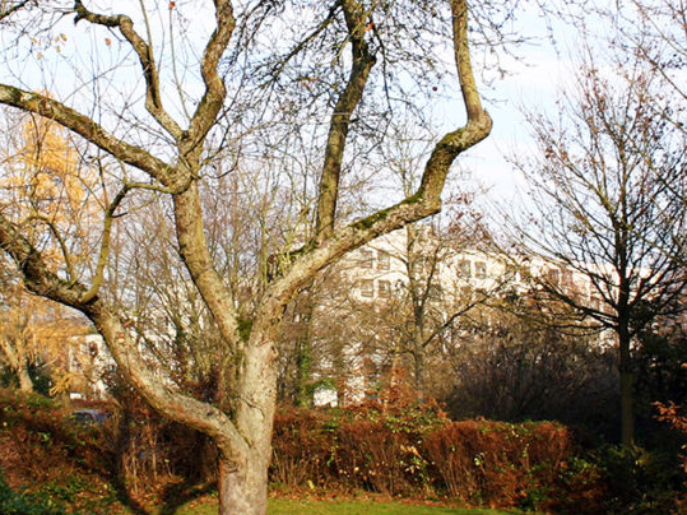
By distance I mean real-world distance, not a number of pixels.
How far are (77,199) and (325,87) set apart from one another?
290cm

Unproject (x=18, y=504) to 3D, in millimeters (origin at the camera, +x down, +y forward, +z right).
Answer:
(1963, 8667, -2592)

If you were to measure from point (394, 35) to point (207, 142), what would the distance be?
2489 mm

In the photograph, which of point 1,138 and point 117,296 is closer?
point 1,138

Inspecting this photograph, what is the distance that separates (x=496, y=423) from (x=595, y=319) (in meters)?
2.98

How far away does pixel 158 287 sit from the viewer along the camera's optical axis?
22.6 meters

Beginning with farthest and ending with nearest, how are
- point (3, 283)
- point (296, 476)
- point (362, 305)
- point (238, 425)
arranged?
point (362, 305) > point (296, 476) > point (3, 283) > point (238, 425)

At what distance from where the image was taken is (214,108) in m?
9.60

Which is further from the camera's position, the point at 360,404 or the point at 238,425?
the point at 360,404

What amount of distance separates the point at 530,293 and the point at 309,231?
10.2 m

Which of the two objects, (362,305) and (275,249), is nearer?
(275,249)

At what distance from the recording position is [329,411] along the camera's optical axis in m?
21.3

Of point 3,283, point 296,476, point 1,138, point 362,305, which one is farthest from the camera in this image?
point 362,305

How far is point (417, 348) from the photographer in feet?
106

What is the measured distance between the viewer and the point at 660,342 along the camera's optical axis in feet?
62.7

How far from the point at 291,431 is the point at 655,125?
8882 millimetres

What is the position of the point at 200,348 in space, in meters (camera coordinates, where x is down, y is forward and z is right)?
(1.71, 20.29, -2.68)

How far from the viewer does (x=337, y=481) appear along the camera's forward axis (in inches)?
814

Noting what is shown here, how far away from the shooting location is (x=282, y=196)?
68.0 ft

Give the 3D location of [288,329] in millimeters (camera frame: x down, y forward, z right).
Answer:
(1784, 26774, -1360)

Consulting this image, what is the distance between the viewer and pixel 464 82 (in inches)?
391

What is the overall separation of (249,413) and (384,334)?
81.3 ft

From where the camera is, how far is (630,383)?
19.4 metres
